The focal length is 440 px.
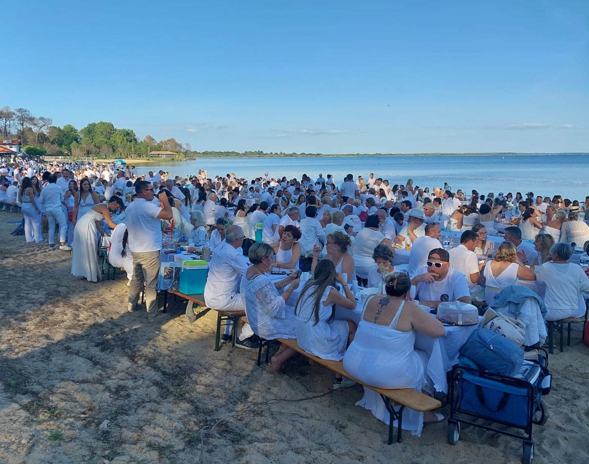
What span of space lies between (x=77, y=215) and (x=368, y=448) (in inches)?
282

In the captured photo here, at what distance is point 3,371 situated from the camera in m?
3.81

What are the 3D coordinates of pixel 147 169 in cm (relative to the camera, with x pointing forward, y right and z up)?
(5588, -1888, 806)

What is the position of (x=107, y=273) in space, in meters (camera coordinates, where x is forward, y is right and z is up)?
(7.30, -3.13, -0.70)

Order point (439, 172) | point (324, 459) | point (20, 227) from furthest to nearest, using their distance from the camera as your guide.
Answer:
1. point (439, 172)
2. point (20, 227)
3. point (324, 459)

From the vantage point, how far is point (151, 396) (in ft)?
12.0

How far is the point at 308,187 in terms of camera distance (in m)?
15.9

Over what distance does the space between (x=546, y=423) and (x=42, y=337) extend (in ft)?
16.0

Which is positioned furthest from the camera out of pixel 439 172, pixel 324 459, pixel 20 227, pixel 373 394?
pixel 439 172

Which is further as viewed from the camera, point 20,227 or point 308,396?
point 20,227

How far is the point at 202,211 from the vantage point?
9.62 metres

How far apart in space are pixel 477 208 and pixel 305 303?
7.55 metres

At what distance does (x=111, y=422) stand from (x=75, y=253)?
4.33m

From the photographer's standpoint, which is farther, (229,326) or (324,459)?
(229,326)

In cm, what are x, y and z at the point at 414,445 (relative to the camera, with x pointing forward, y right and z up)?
(318, 88, -156)

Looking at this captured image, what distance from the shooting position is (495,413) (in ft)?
9.66

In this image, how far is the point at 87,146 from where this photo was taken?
75.9 metres

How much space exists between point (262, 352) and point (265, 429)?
4.64ft

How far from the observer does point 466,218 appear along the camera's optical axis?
869cm

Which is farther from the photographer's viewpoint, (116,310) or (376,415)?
(116,310)

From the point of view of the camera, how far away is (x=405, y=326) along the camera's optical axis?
3.07m

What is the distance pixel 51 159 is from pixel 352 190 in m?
60.3

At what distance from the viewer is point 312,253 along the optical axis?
712cm
